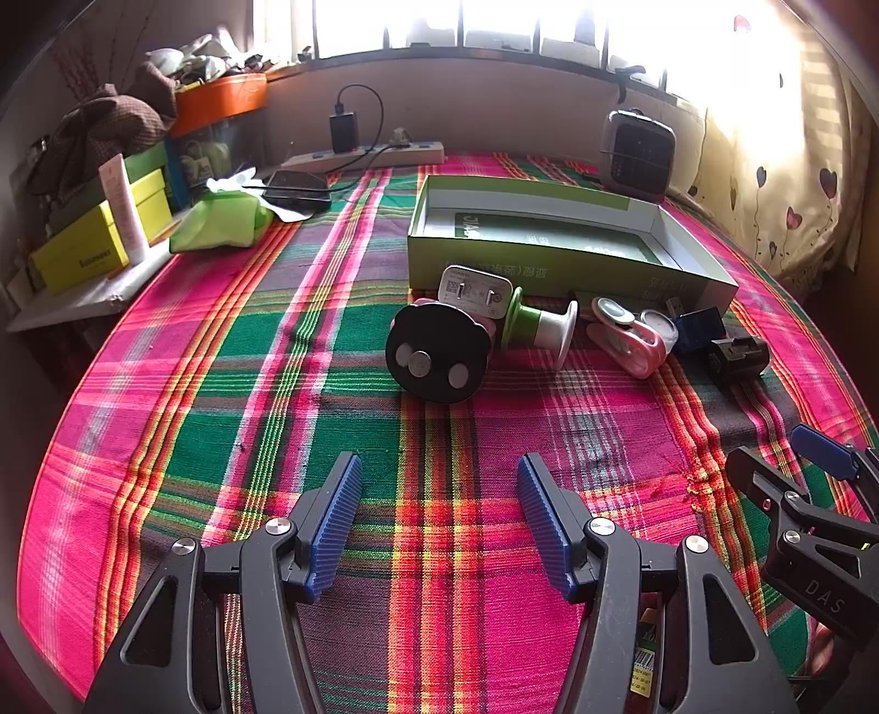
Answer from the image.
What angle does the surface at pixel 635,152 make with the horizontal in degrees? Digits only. 84
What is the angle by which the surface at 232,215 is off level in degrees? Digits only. 76
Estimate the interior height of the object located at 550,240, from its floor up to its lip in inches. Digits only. 1.3
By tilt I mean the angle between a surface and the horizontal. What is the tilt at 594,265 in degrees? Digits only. 87
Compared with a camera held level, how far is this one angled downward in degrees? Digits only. 45
